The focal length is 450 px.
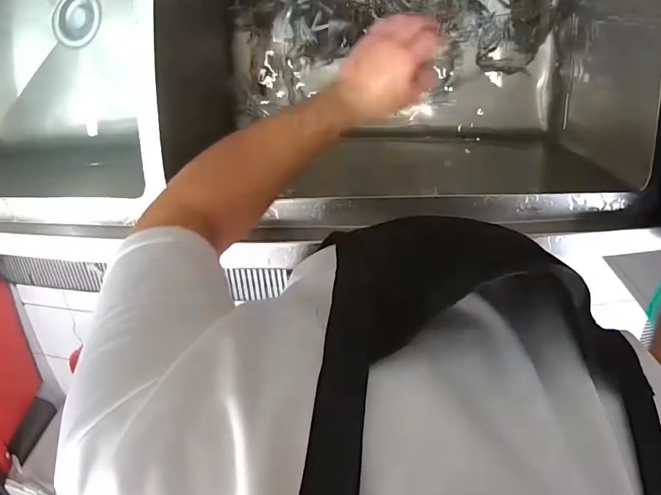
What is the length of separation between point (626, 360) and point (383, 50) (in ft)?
1.251

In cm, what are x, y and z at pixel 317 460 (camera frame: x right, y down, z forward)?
(-0.8, 9.1, 17.7)

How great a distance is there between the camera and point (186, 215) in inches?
15.07

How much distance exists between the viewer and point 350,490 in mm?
164

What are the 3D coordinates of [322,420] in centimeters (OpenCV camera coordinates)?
(-0.5, 7.8, 19.2)

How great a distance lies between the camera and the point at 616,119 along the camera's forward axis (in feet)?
1.792

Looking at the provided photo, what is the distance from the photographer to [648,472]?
16.1cm

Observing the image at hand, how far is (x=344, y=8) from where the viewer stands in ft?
2.141

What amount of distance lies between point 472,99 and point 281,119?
17.96 inches

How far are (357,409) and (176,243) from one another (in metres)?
0.198

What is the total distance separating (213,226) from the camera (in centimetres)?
40.7

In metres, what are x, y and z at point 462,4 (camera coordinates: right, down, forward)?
(0.208, -0.392, 0.627)

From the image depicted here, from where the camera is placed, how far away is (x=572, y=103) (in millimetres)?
665

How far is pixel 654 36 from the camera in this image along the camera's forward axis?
1.356ft

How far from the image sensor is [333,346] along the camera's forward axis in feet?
0.751
